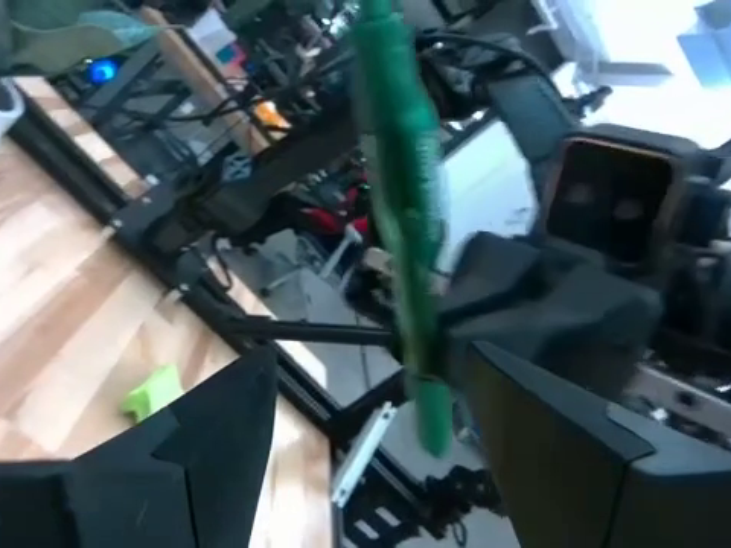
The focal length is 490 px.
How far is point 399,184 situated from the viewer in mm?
108

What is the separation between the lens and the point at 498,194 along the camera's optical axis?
4.564 meters

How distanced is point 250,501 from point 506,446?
1.79 inches

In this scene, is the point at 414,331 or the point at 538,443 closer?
the point at 538,443

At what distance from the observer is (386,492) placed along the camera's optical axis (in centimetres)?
76.7

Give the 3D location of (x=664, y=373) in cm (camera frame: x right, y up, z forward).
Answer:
(10.5, -3.5, 18.2)

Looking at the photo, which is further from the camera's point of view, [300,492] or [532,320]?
[300,492]

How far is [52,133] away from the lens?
1.880ft

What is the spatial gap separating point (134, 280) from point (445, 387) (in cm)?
51.2

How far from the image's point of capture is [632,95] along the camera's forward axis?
3973 millimetres

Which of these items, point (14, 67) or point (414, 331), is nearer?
point (414, 331)

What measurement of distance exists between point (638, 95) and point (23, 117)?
171.62 inches

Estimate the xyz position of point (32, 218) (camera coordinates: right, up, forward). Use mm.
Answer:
(-337, 57, 470)

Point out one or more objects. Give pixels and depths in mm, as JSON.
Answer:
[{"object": "pen", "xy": [402, 213], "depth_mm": 112}]

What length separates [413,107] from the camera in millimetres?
101

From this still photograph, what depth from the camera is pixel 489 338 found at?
0.135 m

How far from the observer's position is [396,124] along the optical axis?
101 mm

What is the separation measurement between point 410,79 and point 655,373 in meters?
0.144
